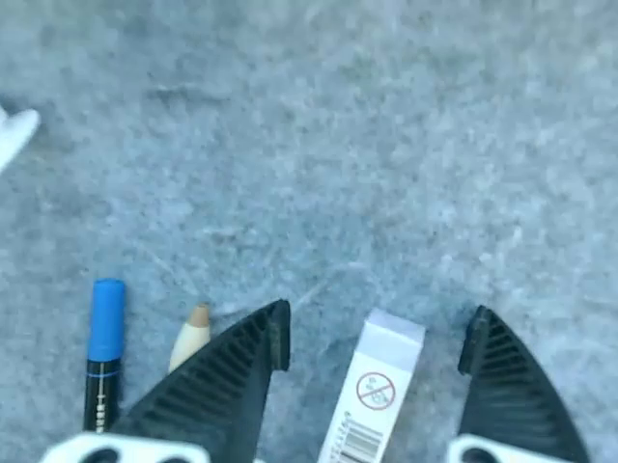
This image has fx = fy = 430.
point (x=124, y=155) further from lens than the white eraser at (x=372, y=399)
yes
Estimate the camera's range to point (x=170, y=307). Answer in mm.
140
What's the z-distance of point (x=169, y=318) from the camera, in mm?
140
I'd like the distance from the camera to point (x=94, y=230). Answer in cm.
14.4
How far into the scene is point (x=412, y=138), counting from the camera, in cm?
12.1
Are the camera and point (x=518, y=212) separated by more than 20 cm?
no
